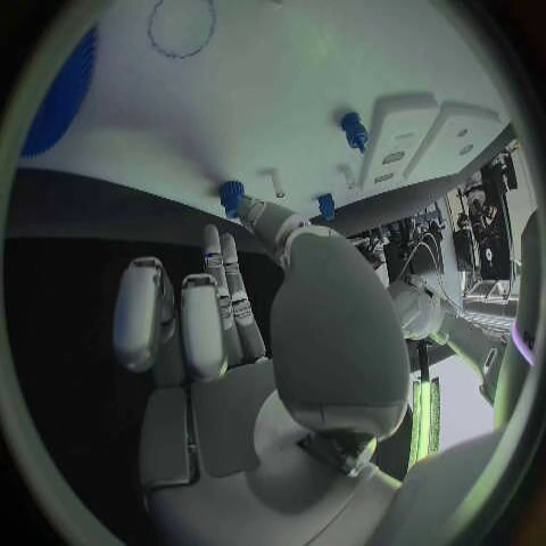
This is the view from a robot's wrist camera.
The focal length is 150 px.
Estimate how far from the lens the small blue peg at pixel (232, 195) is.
117 millimeters
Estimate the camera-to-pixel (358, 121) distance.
76 millimeters
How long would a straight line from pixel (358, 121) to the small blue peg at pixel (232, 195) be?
106 millimeters
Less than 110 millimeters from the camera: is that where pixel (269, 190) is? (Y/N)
N
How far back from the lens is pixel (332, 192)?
186 millimeters
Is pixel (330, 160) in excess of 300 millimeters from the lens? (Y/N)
N
